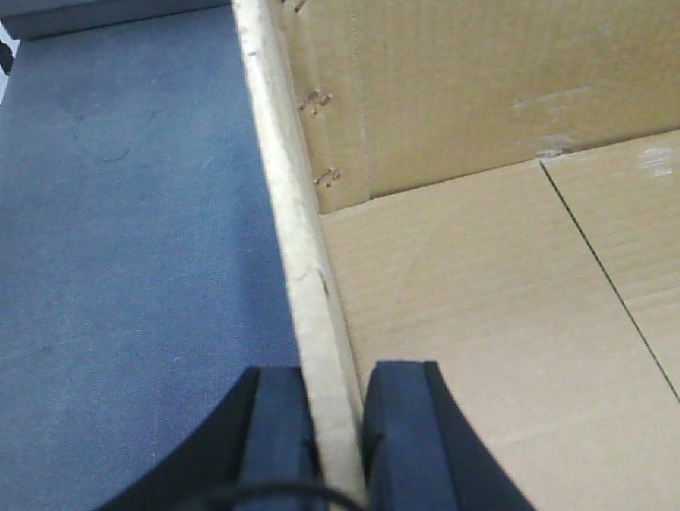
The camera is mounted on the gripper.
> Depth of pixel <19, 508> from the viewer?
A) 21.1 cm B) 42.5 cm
B)
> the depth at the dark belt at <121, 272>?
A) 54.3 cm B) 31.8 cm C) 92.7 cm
A)
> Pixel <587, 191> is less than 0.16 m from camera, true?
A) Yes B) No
B)
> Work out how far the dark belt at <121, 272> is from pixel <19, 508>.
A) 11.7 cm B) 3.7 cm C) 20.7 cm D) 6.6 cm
C)
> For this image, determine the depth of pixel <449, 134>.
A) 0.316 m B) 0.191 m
A)
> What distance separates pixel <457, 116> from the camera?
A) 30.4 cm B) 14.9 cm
A)
